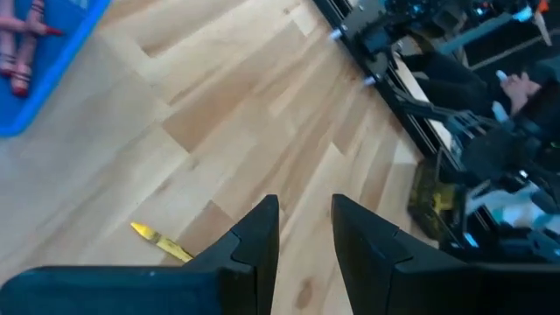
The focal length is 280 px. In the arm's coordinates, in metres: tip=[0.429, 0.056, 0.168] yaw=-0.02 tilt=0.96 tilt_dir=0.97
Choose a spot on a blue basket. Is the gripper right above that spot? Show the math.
Blue basket: at (36, 71)
Spot straight below the gripper: (164, 247)
Offset right in the image ≈ -0.117 m
Offset up in the image ≈ 0.119 m
Image right, in the arm's axes = (cos(yaw), sin(yaw)) = (cos(-0.02), sin(-0.02)) = (1.000, -0.020)
Image up, in the arm's axes = (-sin(yaw), cos(yaw)) = (0.020, 1.000)
Move = offset right × image right + offset up × image up = -0.117 × (1.000, -0.020) + 0.119 × (0.020, 1.000) = (-0.115, 0.121) m
Target = tip + move = (0.429, 0.056) + (-0.115, 0.121) = (0.314, 0.177) m
Distance to move = √((-0.115)² + 0.121²) = 0.167 m
Lined up (within 0.02 m)? 0.167 ≥ 0.02, so no
